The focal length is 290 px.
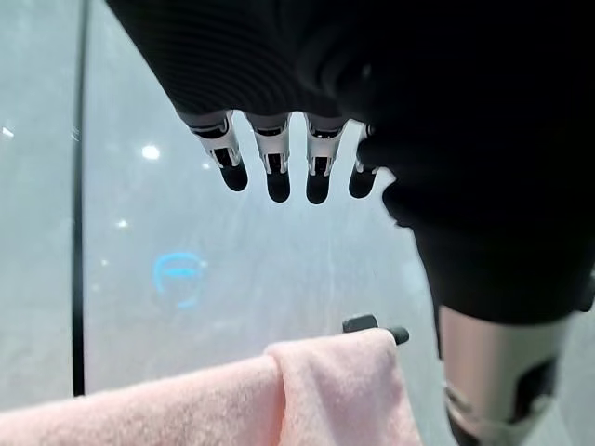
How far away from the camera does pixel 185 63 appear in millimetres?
70

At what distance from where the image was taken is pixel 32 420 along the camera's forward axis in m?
0.130

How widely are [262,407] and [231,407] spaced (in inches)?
0.94

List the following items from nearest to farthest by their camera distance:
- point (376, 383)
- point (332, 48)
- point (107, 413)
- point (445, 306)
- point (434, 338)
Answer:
point (332, 48), point (445, 306), point (107, 413), point (376, 383), point (434, 338)

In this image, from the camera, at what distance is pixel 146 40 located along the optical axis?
6.6 centimetres

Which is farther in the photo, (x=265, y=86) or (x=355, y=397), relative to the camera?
(x=355, y=397)

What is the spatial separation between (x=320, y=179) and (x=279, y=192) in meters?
0.028

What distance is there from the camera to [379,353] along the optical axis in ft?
0.867

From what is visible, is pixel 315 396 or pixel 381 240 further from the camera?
pixel 381 240

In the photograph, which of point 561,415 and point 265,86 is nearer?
point 265,86

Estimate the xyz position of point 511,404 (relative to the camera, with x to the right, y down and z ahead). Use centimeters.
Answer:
(5.1, 4.1, 7.2)

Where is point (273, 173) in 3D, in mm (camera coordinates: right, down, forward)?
(-17, -37, 160)

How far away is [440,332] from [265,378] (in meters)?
0.151

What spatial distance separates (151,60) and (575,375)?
94.0 centimetres

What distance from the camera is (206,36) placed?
0.201 feet

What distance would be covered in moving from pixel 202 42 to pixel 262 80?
0.016 metres

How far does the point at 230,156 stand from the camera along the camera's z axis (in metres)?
0.143

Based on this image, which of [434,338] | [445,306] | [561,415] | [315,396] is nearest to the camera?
[445,306]

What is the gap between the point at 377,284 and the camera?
394mm

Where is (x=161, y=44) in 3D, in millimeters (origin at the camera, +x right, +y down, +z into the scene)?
(-32, -44, 66)

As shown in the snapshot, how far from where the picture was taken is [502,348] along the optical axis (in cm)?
6.7

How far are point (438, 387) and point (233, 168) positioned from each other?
1.249 ft

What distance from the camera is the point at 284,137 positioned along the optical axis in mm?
135
